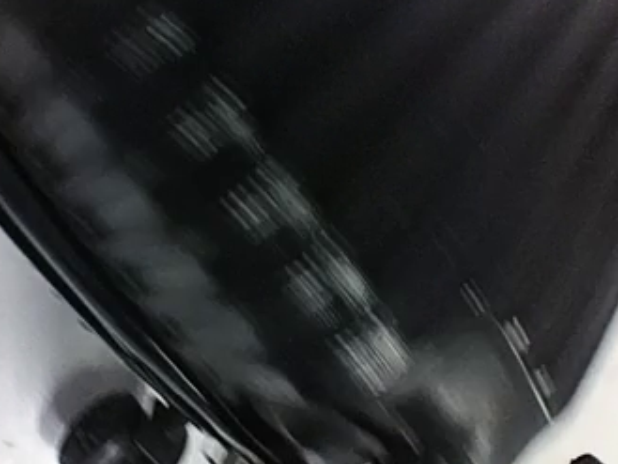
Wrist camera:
A straight line from the blurred luggage seen at <322, 51> to point <40, 34> would be 7 cm long.
The depth of the blurred luggage seen at <322, 51> is 15 cm.
Looking through the camera, point <305, 62> is about 15 cm away.
The z-distance from the camera to point <40, 34> is 12 cm.
In camera coordinates, point <613, 397> has a depth of 59 cm.
In this photo, of point <339, 15> and point <59, 389>, the one closer to the camera is point <339, 15>.
The distance between the lens and point <70, 376> is 32 cm.
